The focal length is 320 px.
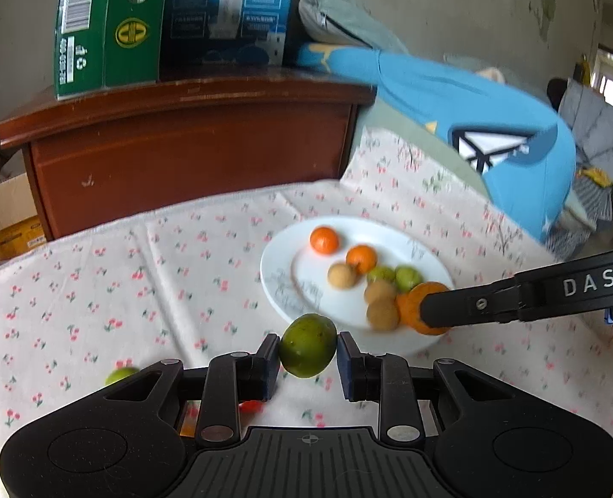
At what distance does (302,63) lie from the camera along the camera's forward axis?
0.549 m

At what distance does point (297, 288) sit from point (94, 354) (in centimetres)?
19.5

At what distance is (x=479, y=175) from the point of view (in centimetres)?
33.0

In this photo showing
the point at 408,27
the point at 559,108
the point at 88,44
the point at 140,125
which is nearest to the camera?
the point at 88,44

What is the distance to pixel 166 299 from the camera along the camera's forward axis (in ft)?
0.888

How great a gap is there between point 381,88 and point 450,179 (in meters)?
0.176

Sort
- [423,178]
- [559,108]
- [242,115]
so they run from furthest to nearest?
[559,108], [423,178], [242,115]

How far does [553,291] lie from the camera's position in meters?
0.089

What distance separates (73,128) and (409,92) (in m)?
0.412

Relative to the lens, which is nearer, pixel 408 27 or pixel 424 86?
pixel 424 86

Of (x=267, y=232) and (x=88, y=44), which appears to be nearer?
(x=88, y=44)

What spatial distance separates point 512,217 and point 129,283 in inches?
16.43

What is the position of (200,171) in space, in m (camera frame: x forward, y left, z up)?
(0.374, 0.132, 0.097)

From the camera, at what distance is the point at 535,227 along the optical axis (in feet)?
0.960

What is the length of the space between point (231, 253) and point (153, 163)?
0.142m

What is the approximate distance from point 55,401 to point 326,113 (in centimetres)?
46.0

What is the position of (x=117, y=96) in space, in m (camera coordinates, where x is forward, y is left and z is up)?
(0.247, 0.186, 0.153)

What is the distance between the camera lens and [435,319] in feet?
0.492

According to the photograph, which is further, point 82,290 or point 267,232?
point 267,232

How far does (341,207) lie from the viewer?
45.1 centimetres

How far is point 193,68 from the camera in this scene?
0.425 m

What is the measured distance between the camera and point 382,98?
16.95 inches

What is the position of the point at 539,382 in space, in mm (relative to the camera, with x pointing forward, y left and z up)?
(232, -231, -130)
